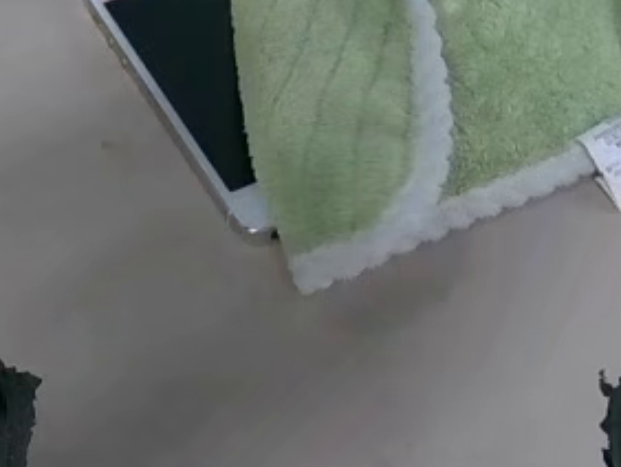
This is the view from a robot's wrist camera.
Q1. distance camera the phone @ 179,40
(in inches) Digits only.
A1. 10.4

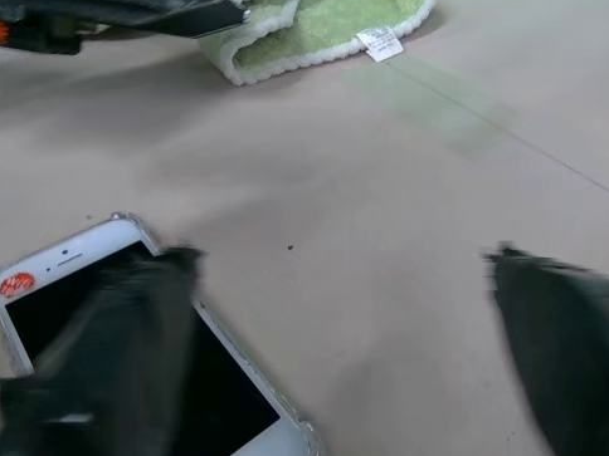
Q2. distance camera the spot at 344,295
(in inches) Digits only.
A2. 6.8

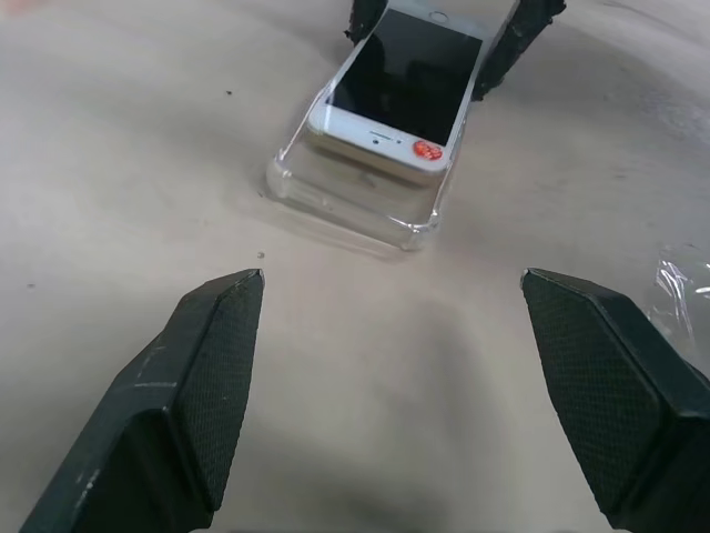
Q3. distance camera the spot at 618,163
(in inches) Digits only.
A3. 7.5

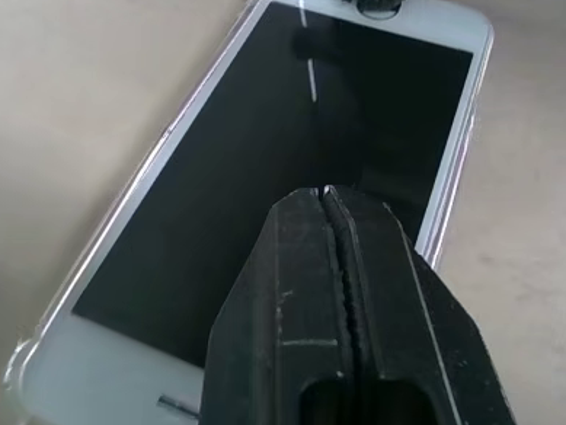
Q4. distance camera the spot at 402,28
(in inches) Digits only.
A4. 5.4

